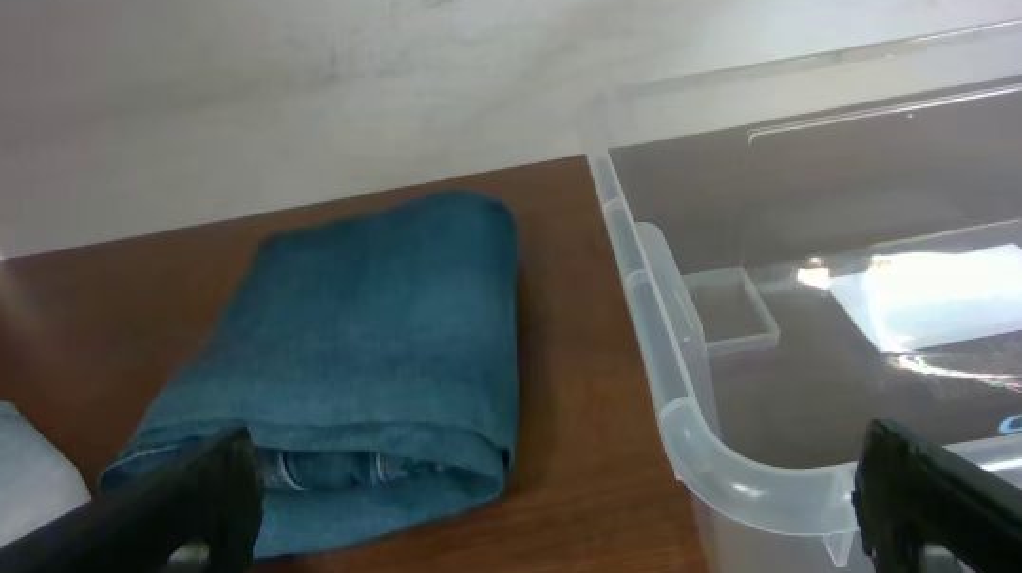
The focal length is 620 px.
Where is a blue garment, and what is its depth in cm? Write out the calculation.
Pixel: (358, 361)
Edges: (135, 435), (514, 338)
Size in pixels = sqrt((514 - 135)^2 + (435 - 338)^2) = 391 px
Physical size ≈ 19.0 cm
Distance = focal length * physical size / size in pixels = 620 * 19.0 / 391 = 30.1 cm
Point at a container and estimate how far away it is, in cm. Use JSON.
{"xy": [886, 205], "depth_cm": 39.2}
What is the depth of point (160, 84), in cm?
56.7
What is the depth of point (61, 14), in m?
0.534
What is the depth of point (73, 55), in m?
0.551
